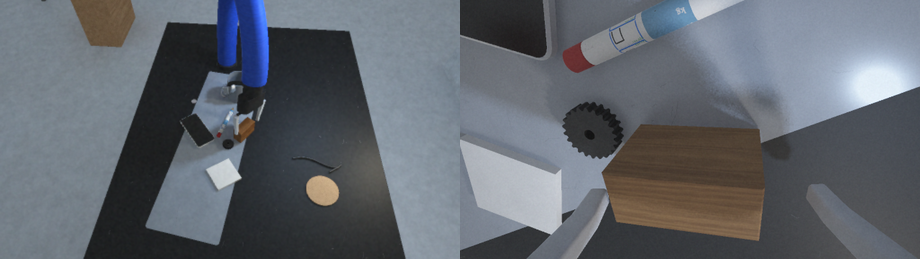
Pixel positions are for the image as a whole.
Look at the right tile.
Prompt: Can you tell how far the marker @ (639, 31) is from the camera? Report lengths in centimeters.
Response: 11.7 centimeters

Prompt: Can you tell how far the gear @ (598, 125) is from the camera? Report lengths in centimeters.
Response: 15.5 centimeters

Prompt: Can you tell how far the tile @ (514, 184) is from the camera? Report lengths in centimeters.
Response: 20.8 centimeters

